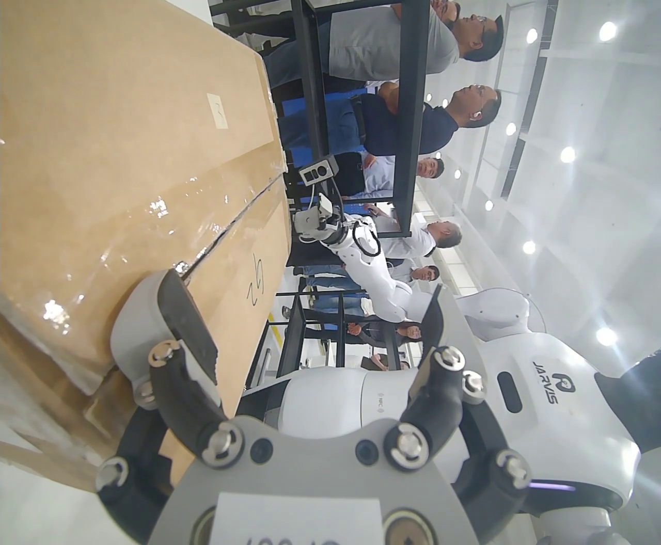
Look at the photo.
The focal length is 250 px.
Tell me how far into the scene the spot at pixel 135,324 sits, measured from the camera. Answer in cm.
8 cm

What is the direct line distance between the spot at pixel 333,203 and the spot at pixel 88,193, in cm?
40 cm

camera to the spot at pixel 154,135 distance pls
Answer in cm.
11 cm

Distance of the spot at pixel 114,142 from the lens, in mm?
87 mm

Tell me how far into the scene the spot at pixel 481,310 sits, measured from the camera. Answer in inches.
22 in

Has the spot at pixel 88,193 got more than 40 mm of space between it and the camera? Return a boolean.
true

